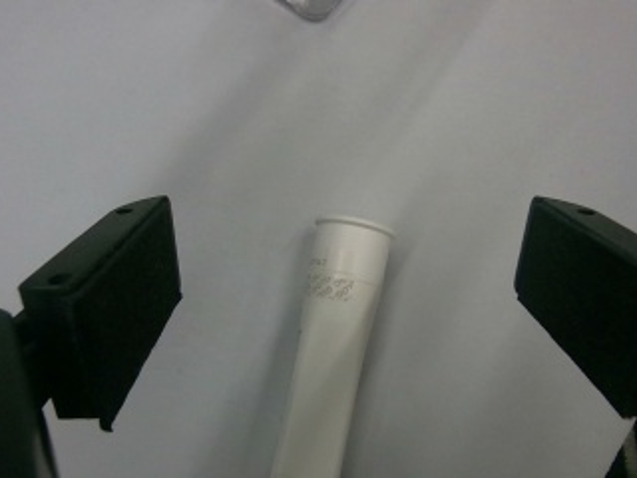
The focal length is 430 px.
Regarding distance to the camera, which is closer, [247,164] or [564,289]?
[564,289]

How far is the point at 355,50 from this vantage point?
0.172 m

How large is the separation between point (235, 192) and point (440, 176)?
0.077 meters

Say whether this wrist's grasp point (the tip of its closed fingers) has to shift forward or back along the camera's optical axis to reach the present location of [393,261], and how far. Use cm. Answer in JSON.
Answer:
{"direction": "forward", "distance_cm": 4.8}

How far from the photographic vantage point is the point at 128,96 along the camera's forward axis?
16.7cm

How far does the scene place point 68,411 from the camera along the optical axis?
2.73 inches

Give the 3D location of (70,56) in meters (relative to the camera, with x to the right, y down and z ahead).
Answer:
(-0.098, -0.072, 0.170)

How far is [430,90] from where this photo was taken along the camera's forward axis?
6.64 inches

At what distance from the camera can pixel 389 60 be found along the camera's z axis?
0.561 ft

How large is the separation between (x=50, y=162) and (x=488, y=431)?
18.4 centimetres

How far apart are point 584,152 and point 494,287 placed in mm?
64

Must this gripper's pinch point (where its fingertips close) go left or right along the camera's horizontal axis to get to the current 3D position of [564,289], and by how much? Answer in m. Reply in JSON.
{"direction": "right", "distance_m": 0.045}

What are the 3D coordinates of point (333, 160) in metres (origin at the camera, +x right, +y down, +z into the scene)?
(0.006, -0.030, 0.163)

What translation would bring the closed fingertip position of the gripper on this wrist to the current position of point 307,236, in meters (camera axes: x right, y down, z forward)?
(-0.009, 0.004, 0.049)

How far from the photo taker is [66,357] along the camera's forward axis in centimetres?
6.5

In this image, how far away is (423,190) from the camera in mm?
161

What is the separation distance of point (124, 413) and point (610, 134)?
0.205 metres

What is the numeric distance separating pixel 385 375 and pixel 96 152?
0.439 feet

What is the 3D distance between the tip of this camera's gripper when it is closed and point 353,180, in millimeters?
57

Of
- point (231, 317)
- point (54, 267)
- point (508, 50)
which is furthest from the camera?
point (508, 50)

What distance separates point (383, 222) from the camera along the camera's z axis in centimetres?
15.8

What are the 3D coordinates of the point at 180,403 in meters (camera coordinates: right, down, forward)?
(-0.047, 0.055, 0.145)

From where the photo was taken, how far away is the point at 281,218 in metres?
0.158

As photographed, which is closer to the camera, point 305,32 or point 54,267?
point 54,267

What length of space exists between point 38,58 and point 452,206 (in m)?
0.172

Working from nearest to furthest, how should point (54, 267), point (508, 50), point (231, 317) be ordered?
point (54, 267) < point (231, 317) < point (508, 50)

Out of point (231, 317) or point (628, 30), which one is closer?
point (231, 317)
